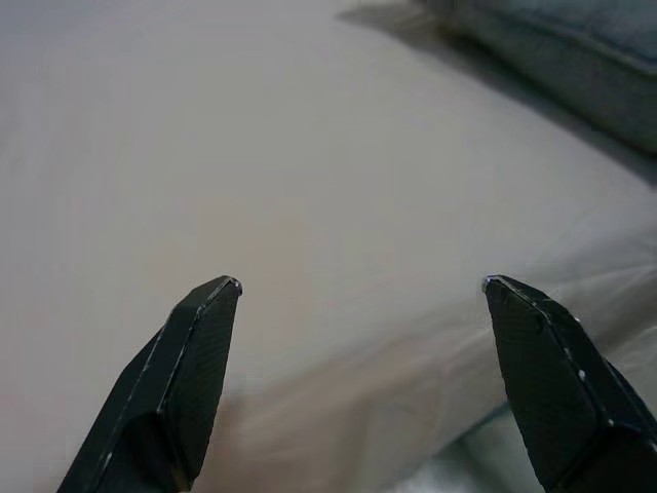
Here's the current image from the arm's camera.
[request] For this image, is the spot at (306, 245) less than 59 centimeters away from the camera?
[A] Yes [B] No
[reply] A
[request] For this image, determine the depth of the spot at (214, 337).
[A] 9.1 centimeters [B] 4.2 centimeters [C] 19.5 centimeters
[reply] A
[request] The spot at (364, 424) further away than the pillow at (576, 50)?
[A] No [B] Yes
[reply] A
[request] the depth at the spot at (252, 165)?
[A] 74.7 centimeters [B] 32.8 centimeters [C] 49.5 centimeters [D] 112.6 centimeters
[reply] B
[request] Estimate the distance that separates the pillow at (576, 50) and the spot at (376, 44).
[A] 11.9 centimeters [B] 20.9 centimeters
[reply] B
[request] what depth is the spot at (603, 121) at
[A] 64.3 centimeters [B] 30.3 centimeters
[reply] B
